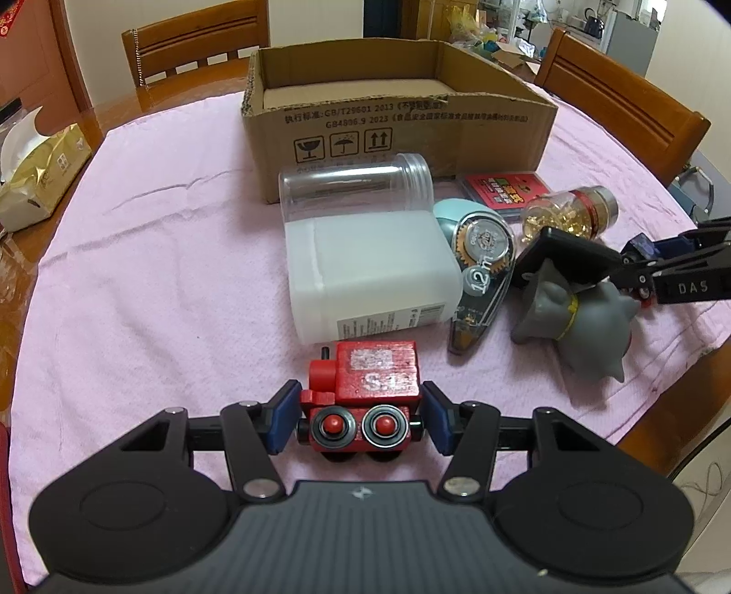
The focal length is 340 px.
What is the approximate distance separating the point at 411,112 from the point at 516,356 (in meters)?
0.170

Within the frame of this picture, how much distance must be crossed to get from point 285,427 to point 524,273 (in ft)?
0.493

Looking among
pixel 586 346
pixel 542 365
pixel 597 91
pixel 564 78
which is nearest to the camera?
pixel 586 346

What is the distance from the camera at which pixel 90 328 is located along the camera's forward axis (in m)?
0.174

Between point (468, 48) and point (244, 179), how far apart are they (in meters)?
3.763

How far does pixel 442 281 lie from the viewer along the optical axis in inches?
6.19

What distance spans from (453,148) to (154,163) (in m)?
0.289

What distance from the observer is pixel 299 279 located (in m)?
0.151

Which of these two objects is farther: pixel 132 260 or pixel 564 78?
pixel 564 78

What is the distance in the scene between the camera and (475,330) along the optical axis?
6.74 inches

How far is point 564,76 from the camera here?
1.562 feet

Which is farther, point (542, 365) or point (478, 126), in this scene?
point (478, 126)

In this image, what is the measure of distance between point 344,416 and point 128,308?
16.3cm

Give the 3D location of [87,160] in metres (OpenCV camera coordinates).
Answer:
(-0.362, -0.194, 0.307)

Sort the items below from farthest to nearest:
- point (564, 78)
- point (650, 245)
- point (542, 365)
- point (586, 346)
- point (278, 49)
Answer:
point (564, 78) → point (278, 49) → point (650, 245) → point (542, 365) → point (586, 346)

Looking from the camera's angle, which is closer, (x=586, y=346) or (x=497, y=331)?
(x=586, y=346)

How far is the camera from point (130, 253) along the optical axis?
8.28 inches

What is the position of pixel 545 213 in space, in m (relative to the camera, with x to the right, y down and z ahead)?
(0.126, -0.064, 0.202)

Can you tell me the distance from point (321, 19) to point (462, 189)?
6.685 ft

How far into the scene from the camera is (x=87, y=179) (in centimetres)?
27.6

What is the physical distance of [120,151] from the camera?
30.4 cm

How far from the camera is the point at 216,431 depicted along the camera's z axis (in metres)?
0.092

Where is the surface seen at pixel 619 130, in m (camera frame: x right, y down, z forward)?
(0.461, -0.317, 0.413)
